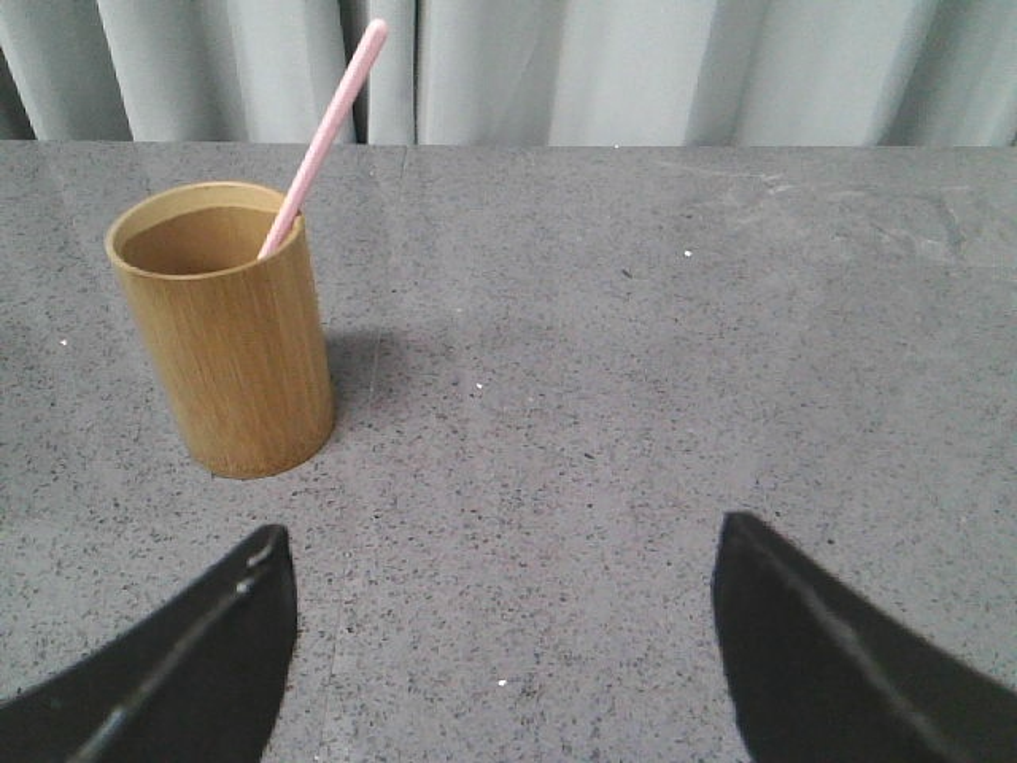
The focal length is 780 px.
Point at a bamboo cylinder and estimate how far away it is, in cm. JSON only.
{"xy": [228, 318], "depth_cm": 33.2}
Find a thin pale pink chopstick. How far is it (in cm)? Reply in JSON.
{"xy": [375, 32], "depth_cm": 31.1}
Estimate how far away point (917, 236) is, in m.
0.593
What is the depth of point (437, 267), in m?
0.551
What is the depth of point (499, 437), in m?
0.432
